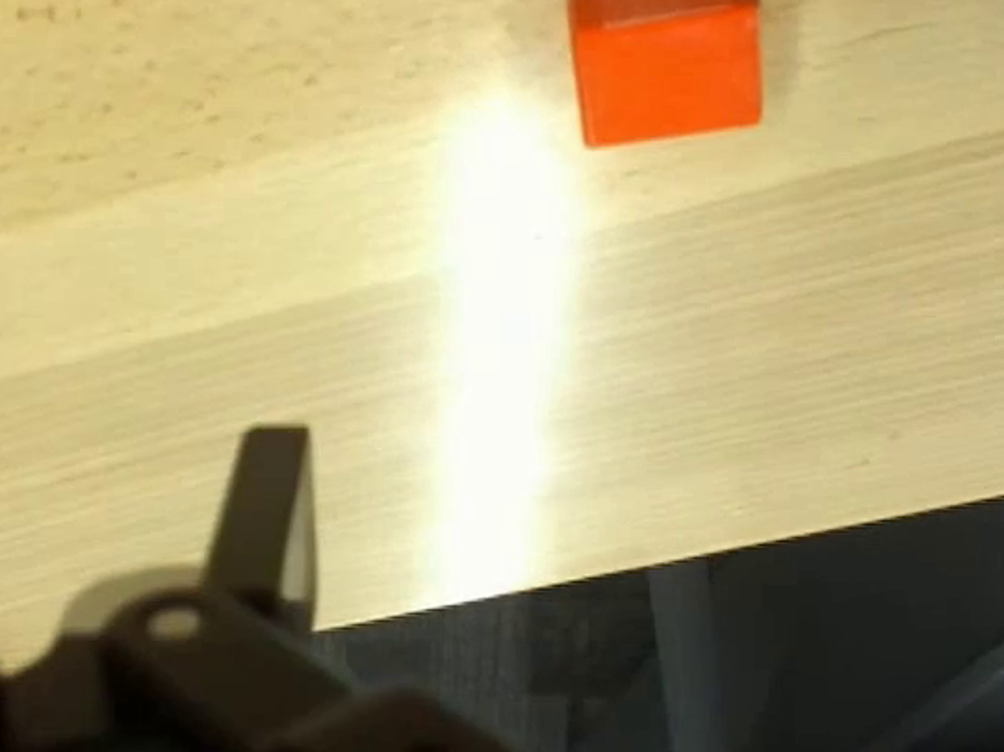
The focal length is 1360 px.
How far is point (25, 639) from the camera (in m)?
0.434
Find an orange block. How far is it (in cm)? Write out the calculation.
Pixel: (665, 30)
Edge pixels: (573, 67), (757, 41)
Apparent size = sqrt((757 - 573)^2 + (67 - 41)^2) = 186 px
Real size ≈ 3.7 cm
Distance = focal length * real size / apparent size = 1360 * 3.7 / 186 = 27.1 cm
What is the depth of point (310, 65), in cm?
29.5
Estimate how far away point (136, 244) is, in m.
0.328
